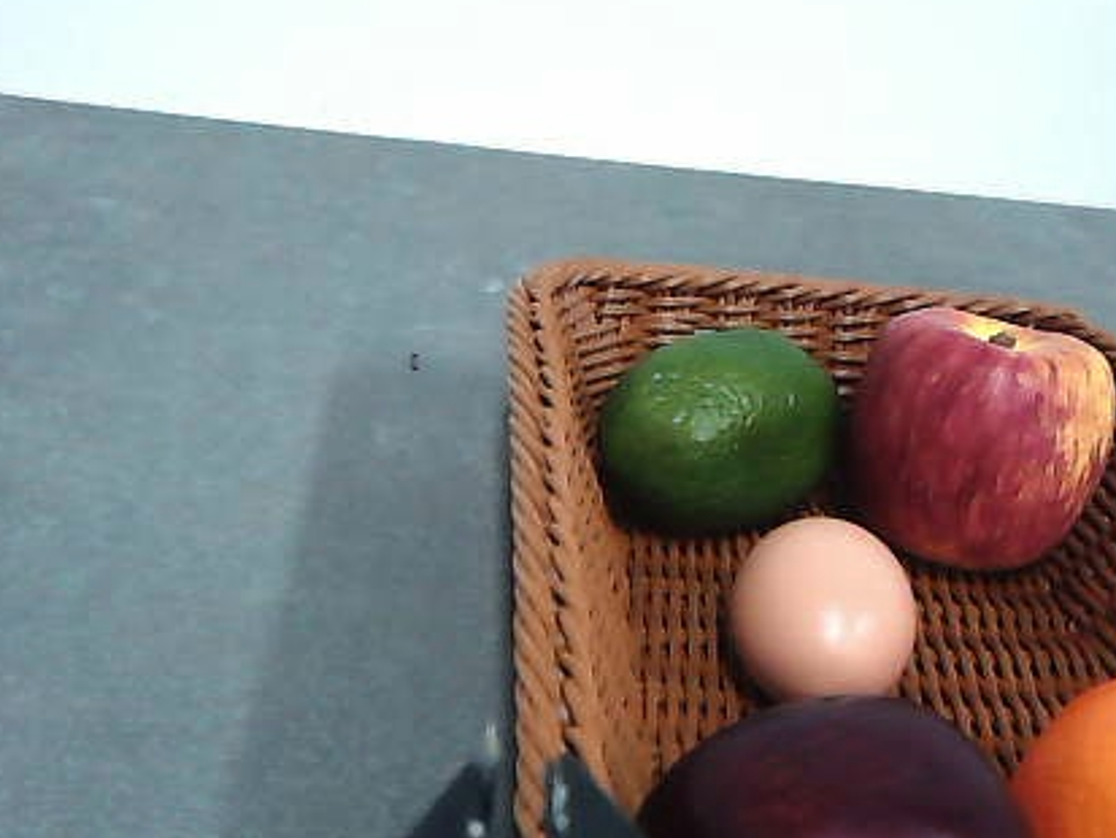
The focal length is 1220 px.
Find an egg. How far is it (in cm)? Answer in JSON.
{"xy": [825, 612], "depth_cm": 28.4}
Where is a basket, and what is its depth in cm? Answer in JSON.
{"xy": [566, 585], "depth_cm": 24.5}
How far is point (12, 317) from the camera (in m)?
0.466
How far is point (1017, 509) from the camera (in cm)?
33.4
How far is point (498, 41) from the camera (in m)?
0.681
